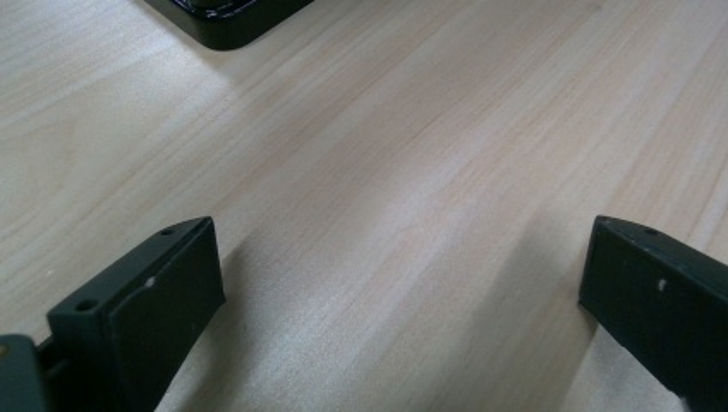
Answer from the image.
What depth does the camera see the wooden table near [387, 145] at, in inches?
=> I'd say 4.6 in.
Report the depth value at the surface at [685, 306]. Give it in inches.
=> Looks like 2.4 in.
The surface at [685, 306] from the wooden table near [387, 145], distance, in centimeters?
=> Around 8.1 cm, point to point.
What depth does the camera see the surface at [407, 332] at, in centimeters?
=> Close to 9.3 cm.
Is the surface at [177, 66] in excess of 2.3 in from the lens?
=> Yep.
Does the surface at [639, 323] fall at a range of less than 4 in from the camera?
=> Yep.
